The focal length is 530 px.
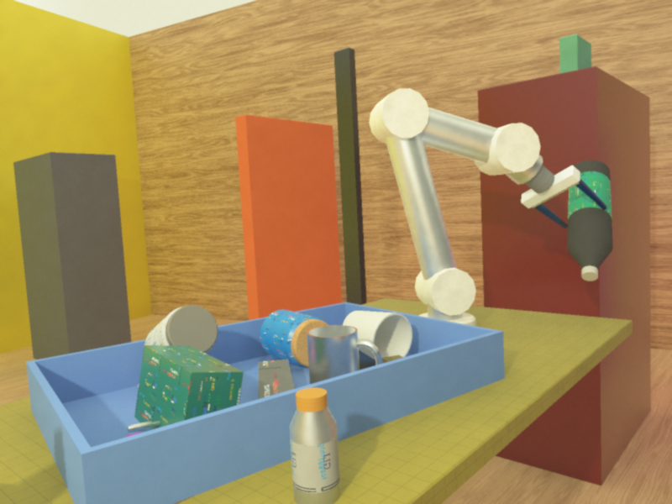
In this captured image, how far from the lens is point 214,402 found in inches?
23.14

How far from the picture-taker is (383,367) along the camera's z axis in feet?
2.198

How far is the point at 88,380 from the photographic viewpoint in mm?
827

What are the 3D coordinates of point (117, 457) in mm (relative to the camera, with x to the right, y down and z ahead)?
(-199, 187, 480)

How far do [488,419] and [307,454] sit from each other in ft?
0.945

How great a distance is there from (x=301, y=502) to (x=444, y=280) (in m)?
0.647

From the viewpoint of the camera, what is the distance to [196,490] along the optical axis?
1.728 feet

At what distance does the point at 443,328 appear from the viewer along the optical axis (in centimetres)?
90.3

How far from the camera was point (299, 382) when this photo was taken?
0.845 m

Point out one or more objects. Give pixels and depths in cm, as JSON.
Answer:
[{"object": "cup", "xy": [387, 333], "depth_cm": 94.3}, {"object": "plug", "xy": [142, 426], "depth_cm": 60.4}, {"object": "jar", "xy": [186, 329], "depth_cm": 76.9}]

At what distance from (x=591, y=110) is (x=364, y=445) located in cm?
132.2

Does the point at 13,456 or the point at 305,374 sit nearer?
the point at 13,456

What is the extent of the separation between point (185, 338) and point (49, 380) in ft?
0.741

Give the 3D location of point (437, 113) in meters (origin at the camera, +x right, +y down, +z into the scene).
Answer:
(0.202, -0.276, 1.052)

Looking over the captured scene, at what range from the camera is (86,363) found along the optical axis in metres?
0.825

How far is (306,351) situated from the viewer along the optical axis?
89.6cm

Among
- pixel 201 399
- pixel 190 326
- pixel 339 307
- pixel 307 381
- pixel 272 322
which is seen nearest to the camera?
pixel 201 399

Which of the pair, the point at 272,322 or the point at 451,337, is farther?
the point at 272,322
